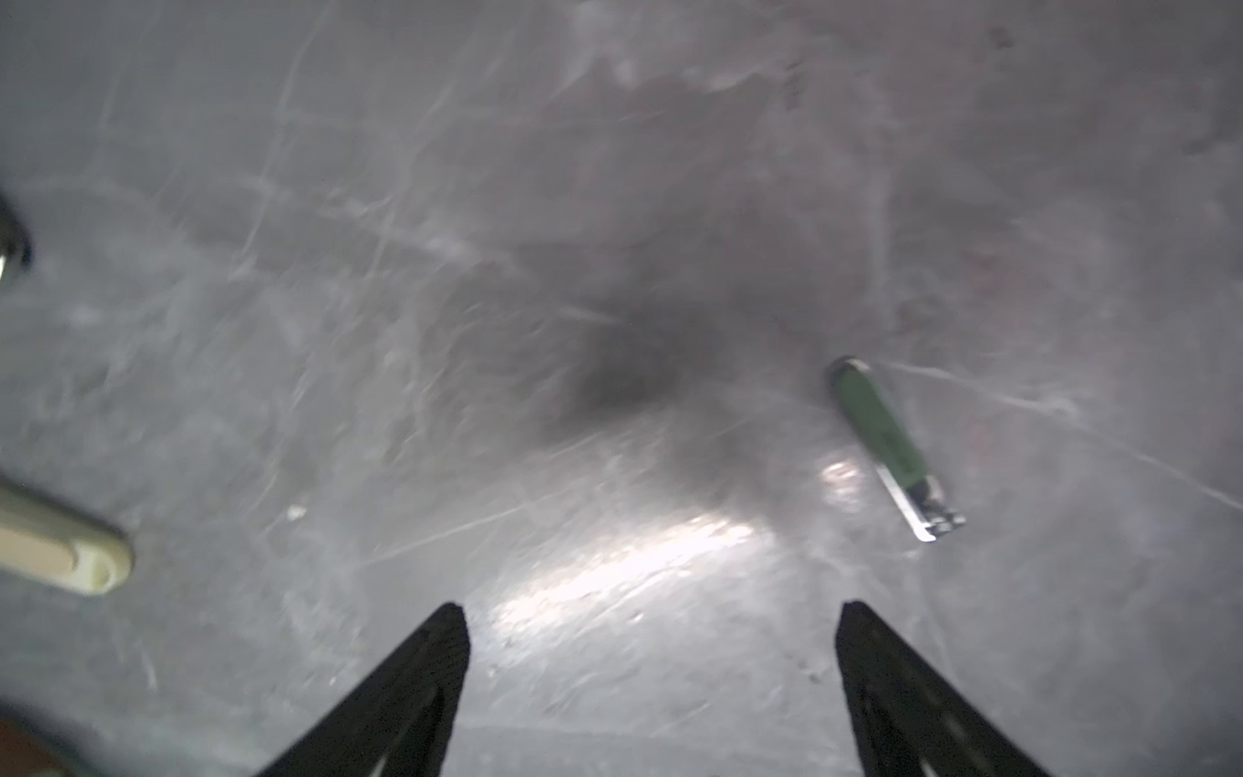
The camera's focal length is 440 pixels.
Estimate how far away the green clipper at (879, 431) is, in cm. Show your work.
Actual span ~ 6.4 cm
Edges: (835, 361), (944, 534)
Span in the image = sqrt((944 - 835)**2 + (534 - 361)**2) = 204 px
Distance from the camera = focal length * actual span / span in the image = 440 * 6.4 / 204 = 13.8 cm
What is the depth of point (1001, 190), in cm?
12.6
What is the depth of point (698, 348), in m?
0.138
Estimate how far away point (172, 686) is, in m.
0.168
